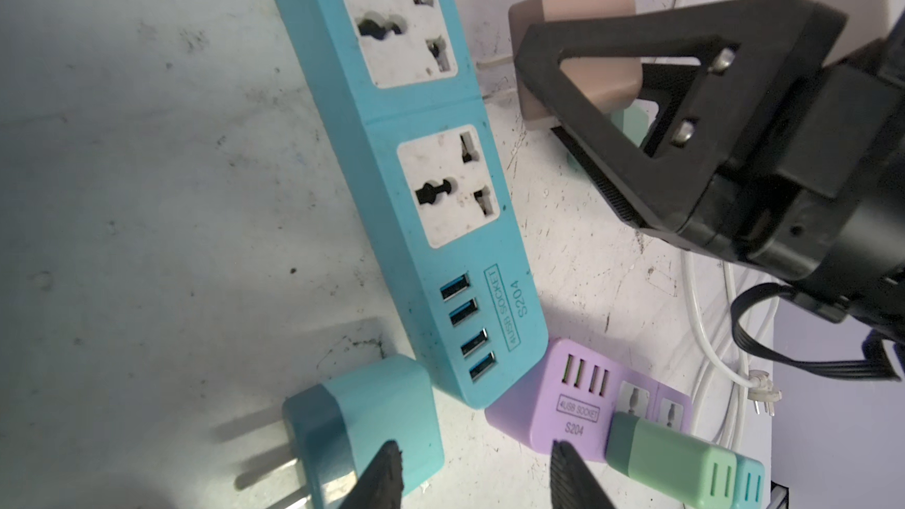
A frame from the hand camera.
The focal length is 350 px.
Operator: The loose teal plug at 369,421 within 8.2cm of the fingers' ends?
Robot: yes
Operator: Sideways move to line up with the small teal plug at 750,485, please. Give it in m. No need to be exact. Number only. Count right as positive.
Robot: 0.14
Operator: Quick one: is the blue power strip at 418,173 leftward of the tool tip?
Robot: yes
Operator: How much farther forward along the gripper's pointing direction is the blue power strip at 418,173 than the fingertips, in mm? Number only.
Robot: 55
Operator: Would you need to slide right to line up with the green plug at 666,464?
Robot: yes
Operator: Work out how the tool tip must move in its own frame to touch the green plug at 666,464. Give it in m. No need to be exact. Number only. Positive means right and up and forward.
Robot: [0.09, -0.06, 0.04]
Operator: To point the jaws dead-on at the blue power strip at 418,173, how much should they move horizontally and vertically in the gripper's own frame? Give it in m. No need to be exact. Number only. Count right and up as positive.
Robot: [-0.02, 0.06]
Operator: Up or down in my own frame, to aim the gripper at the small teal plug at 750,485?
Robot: down
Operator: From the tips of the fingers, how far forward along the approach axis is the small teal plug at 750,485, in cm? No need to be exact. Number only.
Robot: 5
